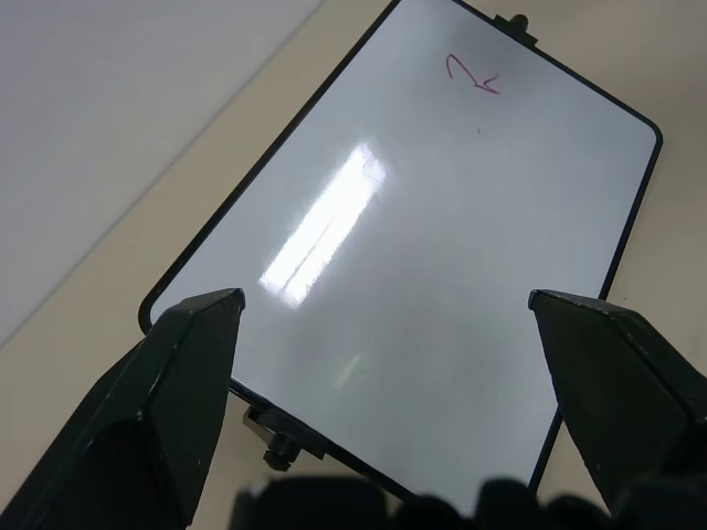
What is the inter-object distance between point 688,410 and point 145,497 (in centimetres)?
7.7

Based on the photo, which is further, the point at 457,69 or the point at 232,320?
the point at 457,69

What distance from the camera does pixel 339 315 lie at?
190 millimetres

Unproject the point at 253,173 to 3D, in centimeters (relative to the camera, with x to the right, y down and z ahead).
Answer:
(-5.3, -4.9, 23.0)

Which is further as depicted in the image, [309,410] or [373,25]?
[373,25]

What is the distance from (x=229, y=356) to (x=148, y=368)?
0.102ft

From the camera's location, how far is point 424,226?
21.6 centimetres

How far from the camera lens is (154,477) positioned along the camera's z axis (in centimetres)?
6.3

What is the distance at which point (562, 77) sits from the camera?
27.1 cm

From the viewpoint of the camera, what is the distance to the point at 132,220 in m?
0.252

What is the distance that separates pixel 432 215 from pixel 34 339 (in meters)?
0.223

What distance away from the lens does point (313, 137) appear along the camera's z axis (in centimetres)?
23.5

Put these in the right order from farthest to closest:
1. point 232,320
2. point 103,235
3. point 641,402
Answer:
1. point 103,235
2. point 232,320
3. point 641,402

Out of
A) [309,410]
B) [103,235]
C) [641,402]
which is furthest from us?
[103,235]

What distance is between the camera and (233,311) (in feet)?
0.322

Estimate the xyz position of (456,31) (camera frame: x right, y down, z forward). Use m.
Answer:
(0.063, -0.144, 0.264)

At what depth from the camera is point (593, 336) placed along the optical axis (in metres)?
0.079

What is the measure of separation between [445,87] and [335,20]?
9.8 centimetres

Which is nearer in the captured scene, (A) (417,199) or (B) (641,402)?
(B) (641,402)

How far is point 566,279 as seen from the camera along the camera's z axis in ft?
0.732

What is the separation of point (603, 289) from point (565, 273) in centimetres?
2.3

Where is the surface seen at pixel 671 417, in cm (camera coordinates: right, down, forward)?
(4.5, 2.2, 6.1)

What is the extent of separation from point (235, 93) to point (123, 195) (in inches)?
3.77
